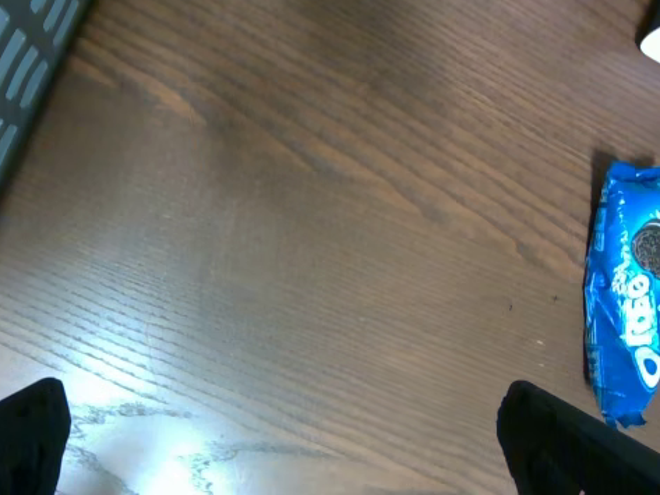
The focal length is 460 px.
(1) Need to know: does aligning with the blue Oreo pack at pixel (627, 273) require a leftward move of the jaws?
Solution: no
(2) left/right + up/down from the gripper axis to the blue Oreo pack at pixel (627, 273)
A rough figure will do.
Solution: right by 26 centimetres, then down by 9 centimetres
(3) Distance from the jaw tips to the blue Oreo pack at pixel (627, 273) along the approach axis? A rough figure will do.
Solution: roughly 22 centimetres
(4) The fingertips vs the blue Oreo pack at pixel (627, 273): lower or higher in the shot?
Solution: lower
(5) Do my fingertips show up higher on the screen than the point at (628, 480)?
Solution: yes
